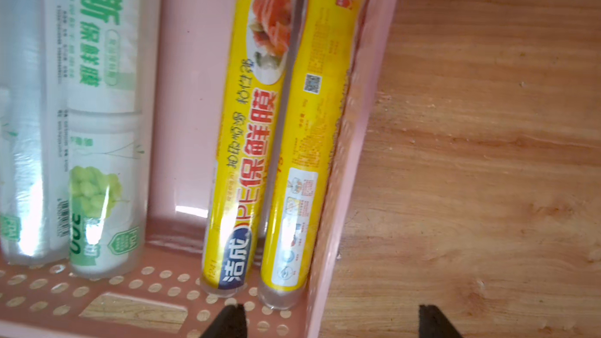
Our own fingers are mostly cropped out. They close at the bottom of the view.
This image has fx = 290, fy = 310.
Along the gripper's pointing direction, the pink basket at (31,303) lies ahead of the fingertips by 7.1 cm.
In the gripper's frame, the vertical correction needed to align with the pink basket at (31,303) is 8.1 cm down.
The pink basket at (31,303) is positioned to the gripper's left.
